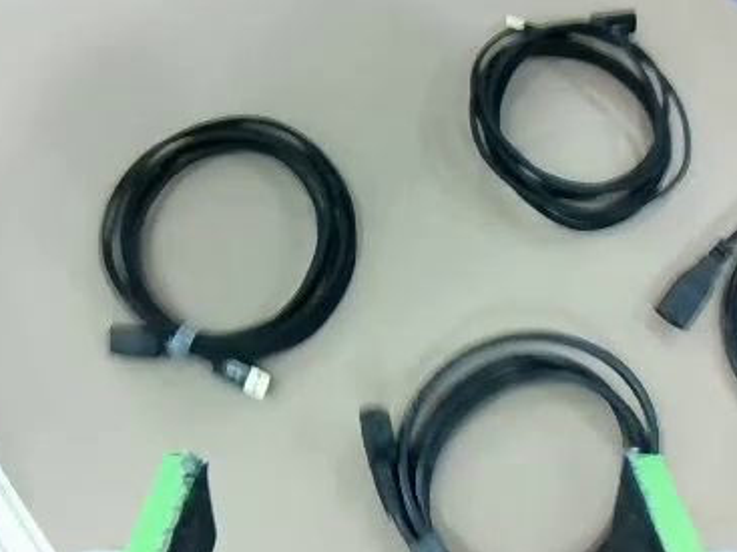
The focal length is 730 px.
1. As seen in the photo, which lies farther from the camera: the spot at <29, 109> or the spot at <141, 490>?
spot at <29, 109>
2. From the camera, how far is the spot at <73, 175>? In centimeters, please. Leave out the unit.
44.7
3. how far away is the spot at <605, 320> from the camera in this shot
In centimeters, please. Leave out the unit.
40.5
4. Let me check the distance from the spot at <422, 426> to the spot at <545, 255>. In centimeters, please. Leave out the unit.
12.4
